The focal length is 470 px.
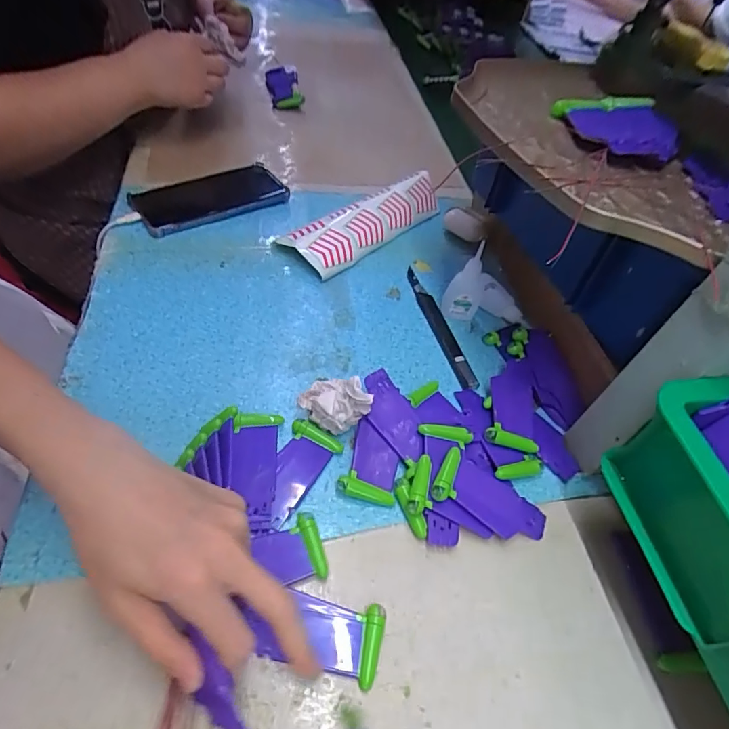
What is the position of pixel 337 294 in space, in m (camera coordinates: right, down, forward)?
(-0.028, -0.071, 0.474)

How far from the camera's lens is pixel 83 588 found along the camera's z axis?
28.7 centimetres

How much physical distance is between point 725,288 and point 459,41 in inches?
36.74

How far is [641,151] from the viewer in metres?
0.34

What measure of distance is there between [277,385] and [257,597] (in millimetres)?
185

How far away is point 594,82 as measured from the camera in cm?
45.5

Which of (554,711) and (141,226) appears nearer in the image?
(554,711)

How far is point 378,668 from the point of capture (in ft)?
0.92

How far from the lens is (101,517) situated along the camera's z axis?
0.23 meters

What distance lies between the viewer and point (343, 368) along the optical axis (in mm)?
421

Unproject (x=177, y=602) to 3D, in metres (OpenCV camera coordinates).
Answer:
(-0.090, 0.114, 0.225)

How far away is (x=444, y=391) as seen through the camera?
413 millimetres

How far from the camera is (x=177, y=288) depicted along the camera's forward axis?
45.2cm

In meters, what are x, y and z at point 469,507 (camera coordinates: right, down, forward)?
(0.074, 0.102, 0.334)

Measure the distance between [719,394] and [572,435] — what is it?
5.12 inches

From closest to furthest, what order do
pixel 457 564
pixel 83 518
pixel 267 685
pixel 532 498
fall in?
pixel 83 518, pixel 267 685, pixel 457 564, pixel 532 498

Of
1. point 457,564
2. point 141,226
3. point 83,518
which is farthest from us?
point 141,226

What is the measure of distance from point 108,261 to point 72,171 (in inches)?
9.44

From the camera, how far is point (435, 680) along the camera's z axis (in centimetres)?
28.2

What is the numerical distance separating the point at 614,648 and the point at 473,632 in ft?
0.30

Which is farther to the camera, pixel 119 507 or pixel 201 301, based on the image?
pixel 201 301

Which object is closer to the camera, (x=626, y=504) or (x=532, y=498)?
(x=626, y=504)
